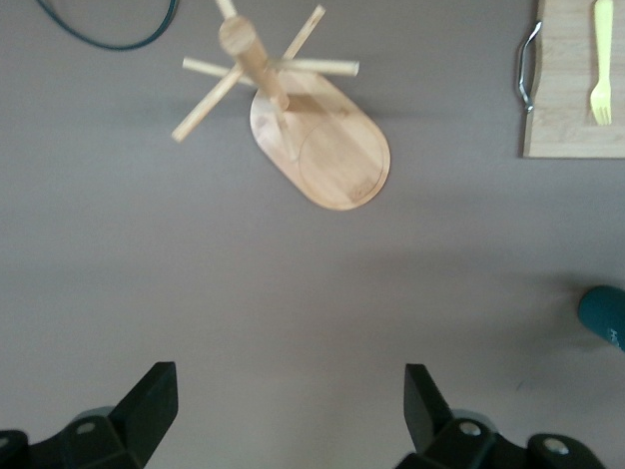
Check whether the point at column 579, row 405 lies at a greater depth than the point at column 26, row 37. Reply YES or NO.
YES.

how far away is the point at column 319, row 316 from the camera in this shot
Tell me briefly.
Maybe 59.7 cm.

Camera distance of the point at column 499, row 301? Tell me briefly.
The depth is 58.8 cm.

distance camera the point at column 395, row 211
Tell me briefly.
56.7 cm, roughly.

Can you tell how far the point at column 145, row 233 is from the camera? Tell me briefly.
About 57.9 cm from the camera.

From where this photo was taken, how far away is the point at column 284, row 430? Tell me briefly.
It's 63.2 cm away.

